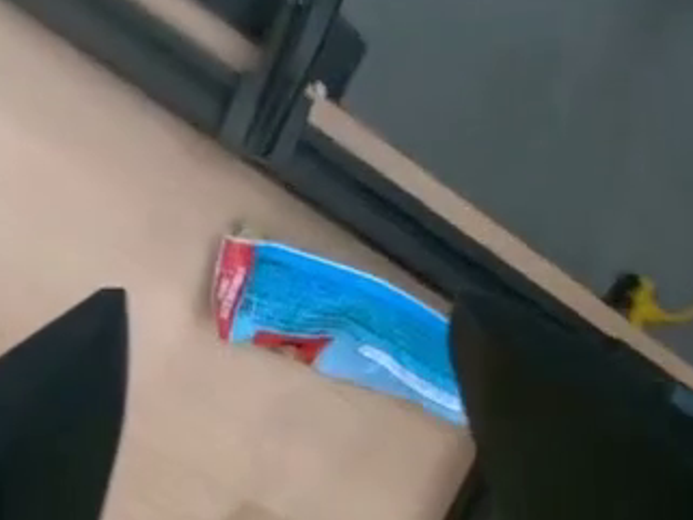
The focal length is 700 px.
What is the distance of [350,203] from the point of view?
0.245 m

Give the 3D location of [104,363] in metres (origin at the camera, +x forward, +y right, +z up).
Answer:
(0.088, -0.032, -0.014)

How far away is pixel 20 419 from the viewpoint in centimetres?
6.1

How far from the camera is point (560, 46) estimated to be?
46.31 inches

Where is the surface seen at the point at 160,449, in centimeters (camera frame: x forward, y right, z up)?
(23.8, -6.5, -6.7)

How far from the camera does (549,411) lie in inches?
3.20

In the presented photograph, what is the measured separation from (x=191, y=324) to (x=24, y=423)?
0.181 meters

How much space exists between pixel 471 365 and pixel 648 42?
1.320 metres

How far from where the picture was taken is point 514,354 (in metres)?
0.089

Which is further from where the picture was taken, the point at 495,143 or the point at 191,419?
the point at 495,143

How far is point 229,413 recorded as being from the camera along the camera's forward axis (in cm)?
24.9

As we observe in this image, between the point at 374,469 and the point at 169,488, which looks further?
the point at 374,469

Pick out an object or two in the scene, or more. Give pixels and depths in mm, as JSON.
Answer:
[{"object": "black frame rail", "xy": [286, 35], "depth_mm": 212}]

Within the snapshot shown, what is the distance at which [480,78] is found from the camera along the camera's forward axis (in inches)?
43.59

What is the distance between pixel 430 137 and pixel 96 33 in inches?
35.37

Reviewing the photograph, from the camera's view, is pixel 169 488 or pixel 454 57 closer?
pixel 169 488

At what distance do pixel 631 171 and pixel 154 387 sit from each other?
117.0 cm

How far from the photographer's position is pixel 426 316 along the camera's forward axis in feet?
0.844
